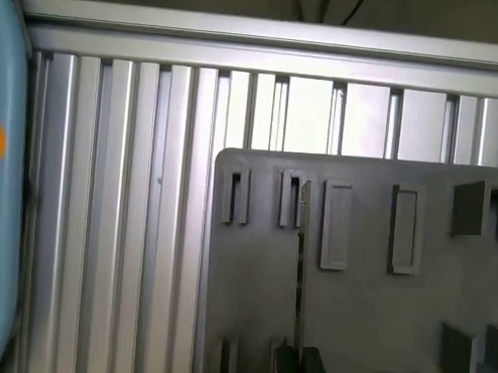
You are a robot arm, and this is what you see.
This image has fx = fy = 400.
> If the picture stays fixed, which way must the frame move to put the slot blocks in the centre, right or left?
Right
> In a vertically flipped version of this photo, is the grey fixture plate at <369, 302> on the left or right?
Right
